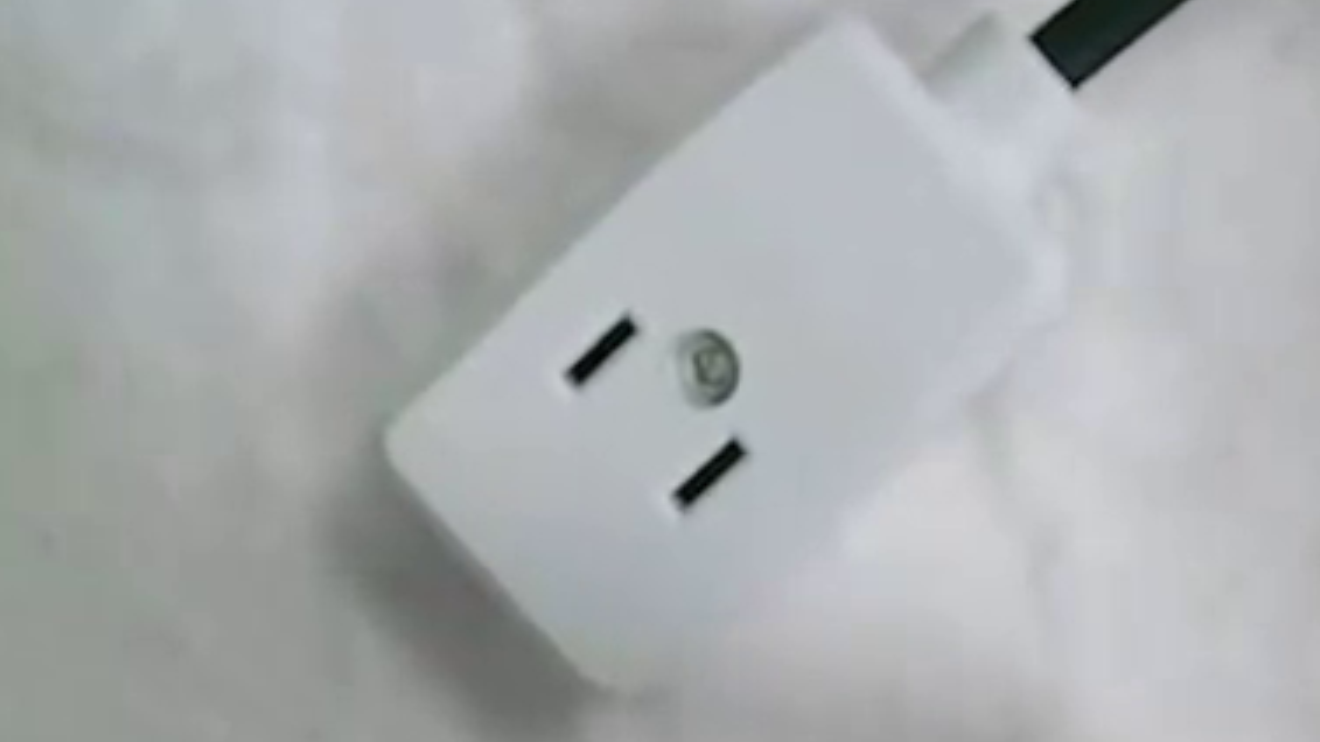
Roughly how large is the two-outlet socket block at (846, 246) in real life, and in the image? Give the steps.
True span ≈ 4.9 cm
Edge pixels: (497, 588), (1038, 59)
Span in the image = √((1038 - 497)² + (588 - 59)²) = 757 px
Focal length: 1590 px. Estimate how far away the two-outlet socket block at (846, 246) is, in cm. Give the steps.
Depth = focal length · true span / span in the image = 1590 · 4.9 / 757 = 10.3 cm
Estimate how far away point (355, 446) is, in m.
0.124
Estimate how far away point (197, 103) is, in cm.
11.9
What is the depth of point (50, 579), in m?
0.128
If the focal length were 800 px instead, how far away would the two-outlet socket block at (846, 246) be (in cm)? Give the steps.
Depth = focal length · true span / span in the image = 800 · 4.9 / 757 = 5.2 cm
